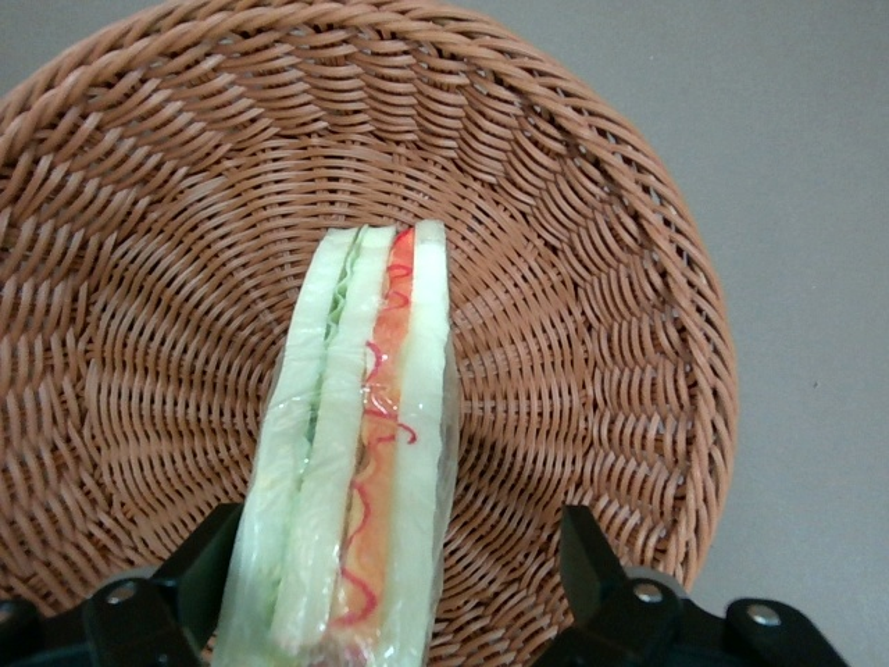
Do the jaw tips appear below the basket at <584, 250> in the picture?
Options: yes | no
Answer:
yes
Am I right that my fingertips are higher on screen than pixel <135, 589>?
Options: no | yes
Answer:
yes
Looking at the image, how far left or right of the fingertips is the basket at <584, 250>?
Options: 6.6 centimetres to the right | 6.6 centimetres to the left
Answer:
6.6 centimetres to the right
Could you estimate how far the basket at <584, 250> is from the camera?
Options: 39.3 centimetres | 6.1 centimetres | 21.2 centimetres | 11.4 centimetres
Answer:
21.2 centimetres
